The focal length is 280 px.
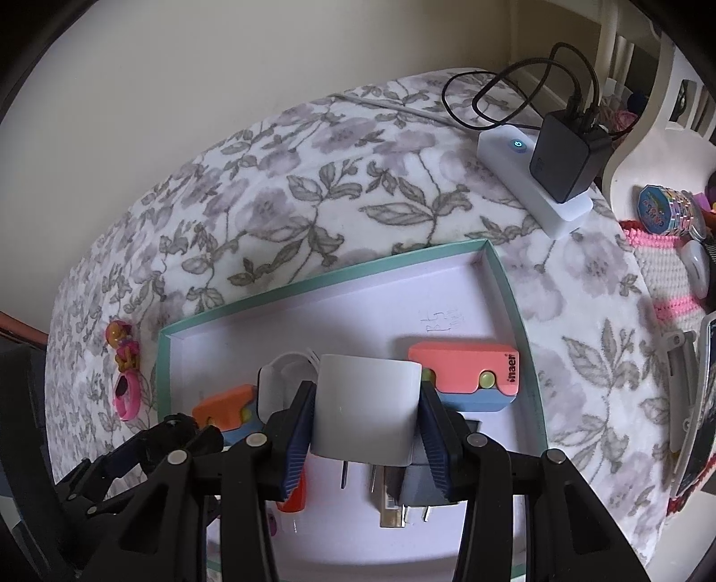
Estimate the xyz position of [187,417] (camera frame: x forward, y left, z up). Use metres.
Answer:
(0.147, 0.117, -0.068)

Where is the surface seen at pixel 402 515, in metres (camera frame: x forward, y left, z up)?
(0.136, -0.024, -0.123)

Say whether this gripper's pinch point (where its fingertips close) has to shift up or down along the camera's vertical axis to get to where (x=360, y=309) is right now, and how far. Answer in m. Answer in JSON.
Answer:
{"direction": "up", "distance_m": 0.041}

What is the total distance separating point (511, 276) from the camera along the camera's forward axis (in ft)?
0.61

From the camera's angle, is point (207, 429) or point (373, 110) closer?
point (207, 429)

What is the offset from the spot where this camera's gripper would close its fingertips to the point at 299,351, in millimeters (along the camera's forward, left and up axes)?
(56, 45, 12)

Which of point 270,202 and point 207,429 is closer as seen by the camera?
point 207,429

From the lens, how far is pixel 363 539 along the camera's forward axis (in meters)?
0.15

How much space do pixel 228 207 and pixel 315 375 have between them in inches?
8.86

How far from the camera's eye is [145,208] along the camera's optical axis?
35.4 cm

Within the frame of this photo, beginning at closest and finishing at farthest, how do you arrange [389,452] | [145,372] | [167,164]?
[389,452] → [145,372] → [167,164]

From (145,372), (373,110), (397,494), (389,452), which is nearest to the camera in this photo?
(389,452)

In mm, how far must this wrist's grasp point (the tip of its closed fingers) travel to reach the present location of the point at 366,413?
25

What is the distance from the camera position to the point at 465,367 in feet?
0.51

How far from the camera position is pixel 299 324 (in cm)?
21.0

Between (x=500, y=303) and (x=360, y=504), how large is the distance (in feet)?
0.56

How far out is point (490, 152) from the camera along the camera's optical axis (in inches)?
7.83

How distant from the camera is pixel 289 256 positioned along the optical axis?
9.22 inches

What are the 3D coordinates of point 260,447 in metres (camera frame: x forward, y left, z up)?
(0.072, 0.031, -0.040)

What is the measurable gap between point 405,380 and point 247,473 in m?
0.07

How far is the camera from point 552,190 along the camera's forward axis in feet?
0.52

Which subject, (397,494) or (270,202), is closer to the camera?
(397,494)

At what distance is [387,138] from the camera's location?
252 millimetres

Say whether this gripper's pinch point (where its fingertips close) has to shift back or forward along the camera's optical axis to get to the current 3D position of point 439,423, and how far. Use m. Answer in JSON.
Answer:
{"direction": "back", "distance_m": 0.042}

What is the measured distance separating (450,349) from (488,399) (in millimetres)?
39

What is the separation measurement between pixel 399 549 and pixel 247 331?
0.700ft

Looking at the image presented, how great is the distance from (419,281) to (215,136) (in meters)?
0.42
